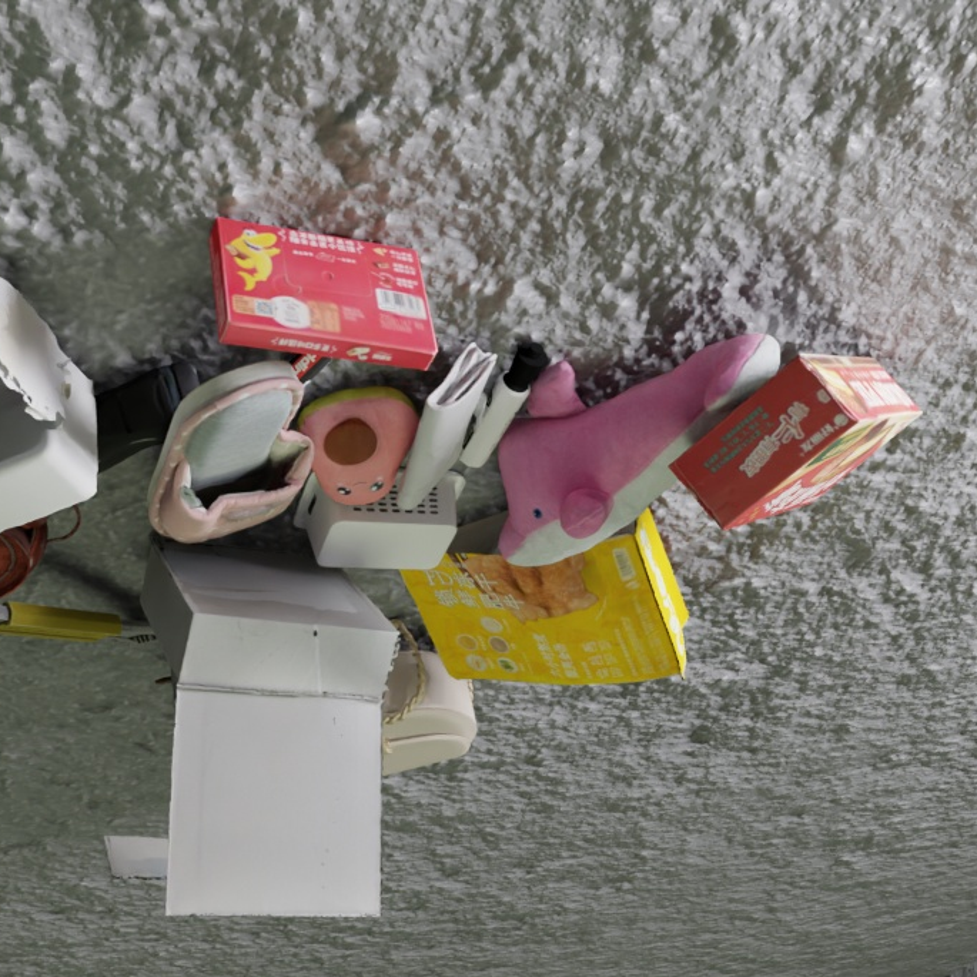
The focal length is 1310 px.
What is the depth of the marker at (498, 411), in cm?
96.3
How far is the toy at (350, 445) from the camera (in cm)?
95.9
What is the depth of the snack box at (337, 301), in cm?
79.5
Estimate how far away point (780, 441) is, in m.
0.892
